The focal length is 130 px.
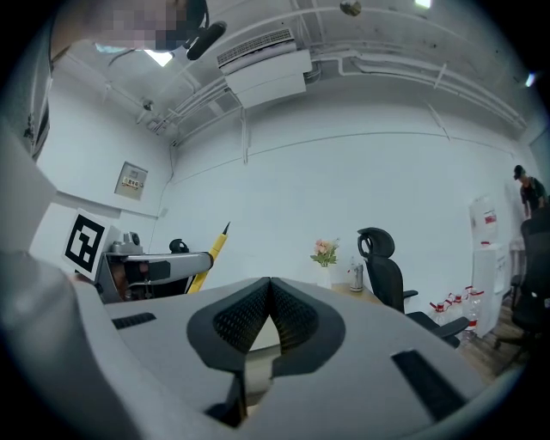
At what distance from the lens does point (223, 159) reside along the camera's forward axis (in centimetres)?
164.0

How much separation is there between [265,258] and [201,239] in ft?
2.940

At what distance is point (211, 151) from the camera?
1785 mm

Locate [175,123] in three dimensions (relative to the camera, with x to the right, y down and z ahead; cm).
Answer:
(-172.9, -164.7, 168.7)

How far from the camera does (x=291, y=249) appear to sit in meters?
1.111

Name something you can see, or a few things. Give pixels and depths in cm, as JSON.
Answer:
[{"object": "knife", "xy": [218, 243], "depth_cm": 17.1}]

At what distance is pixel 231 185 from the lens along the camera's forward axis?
1498mm

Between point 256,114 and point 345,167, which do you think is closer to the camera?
point 345,167

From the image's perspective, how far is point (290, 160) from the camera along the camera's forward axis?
1.293 metres

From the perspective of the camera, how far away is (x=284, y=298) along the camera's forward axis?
0.278 ft

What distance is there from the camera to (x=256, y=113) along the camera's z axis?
5.434 feet

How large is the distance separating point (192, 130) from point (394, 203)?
3251mm

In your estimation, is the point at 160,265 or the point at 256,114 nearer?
the point at 160,265

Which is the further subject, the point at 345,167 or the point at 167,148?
the point at 167,148

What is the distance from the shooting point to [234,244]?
52.16 inches

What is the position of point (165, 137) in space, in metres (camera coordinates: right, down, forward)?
(-2.138, -1.569, 1.897)

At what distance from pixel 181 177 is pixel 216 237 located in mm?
1424

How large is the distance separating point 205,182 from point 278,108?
146.9 centimetres
